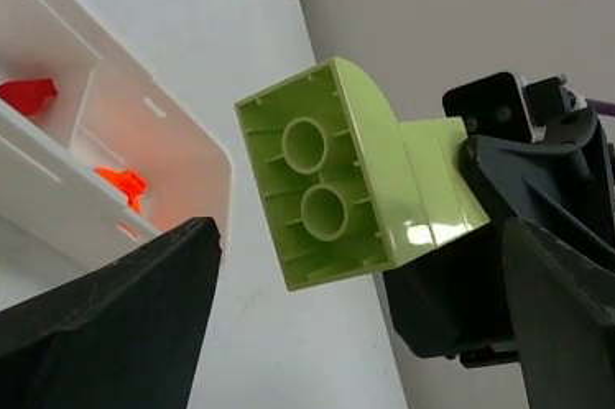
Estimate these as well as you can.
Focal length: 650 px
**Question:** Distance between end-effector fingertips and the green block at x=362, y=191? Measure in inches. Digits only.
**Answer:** 0.4

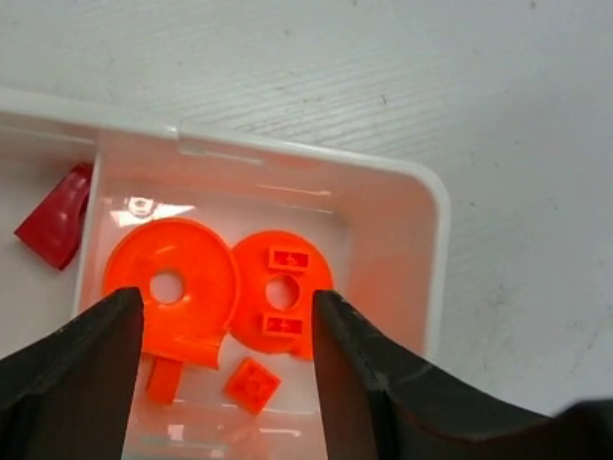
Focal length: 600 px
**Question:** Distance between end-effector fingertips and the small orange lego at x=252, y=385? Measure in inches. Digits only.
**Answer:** 3.4

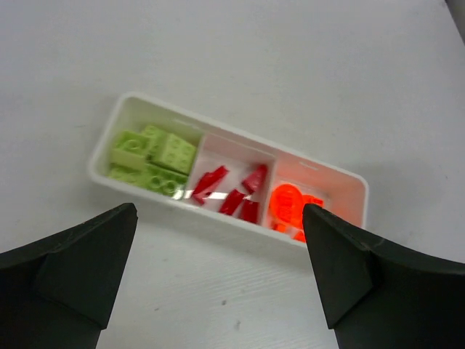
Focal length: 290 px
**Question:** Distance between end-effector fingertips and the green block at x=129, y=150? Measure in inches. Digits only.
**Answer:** 6.6

